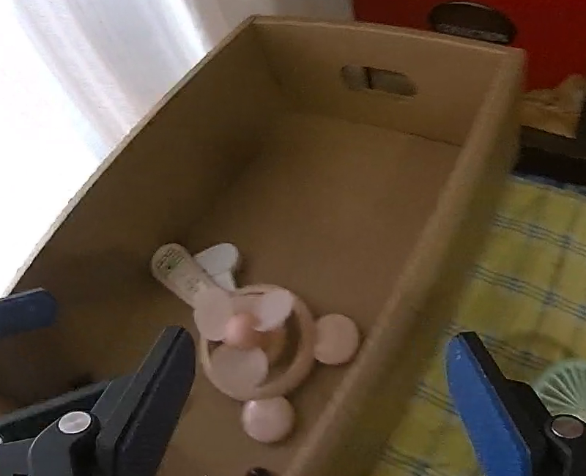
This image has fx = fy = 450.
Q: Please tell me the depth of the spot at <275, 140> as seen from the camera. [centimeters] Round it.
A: 42
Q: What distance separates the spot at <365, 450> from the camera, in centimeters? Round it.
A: 20
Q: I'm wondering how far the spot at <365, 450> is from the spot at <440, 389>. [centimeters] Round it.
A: 8
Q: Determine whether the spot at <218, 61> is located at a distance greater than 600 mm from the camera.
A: no
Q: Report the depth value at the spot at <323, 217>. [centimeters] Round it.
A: 36
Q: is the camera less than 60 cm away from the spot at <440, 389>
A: yes
